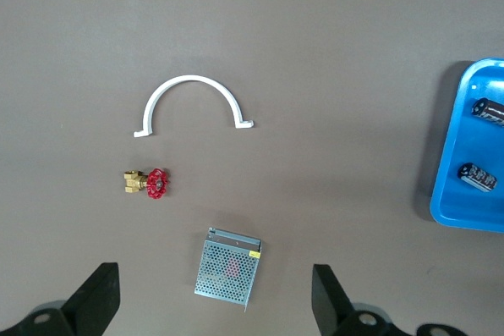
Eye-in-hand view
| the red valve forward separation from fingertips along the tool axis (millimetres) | 389 |
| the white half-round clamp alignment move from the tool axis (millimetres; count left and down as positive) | +136, -98 |
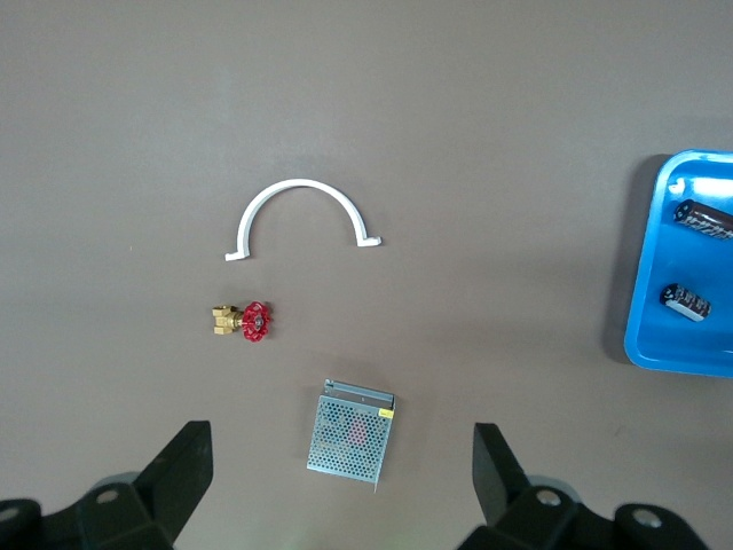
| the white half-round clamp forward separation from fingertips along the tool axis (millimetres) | 406 |
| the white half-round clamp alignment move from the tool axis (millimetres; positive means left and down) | +151, -83 |
